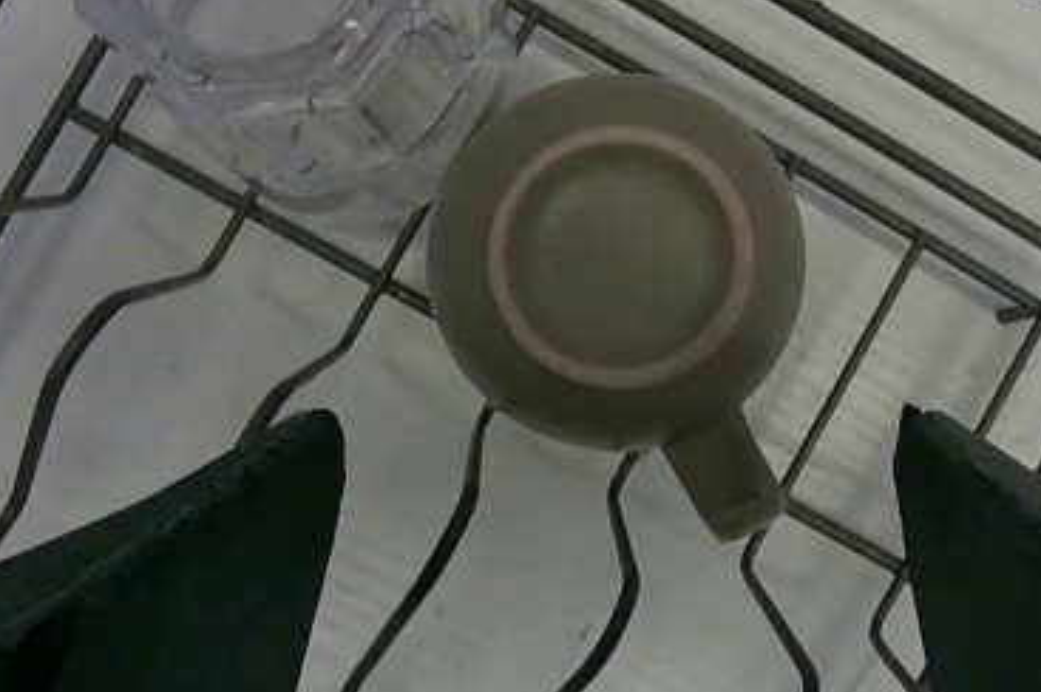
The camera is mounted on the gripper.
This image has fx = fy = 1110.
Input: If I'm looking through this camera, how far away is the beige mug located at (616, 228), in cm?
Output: 16.5
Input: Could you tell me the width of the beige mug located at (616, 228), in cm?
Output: 5.7
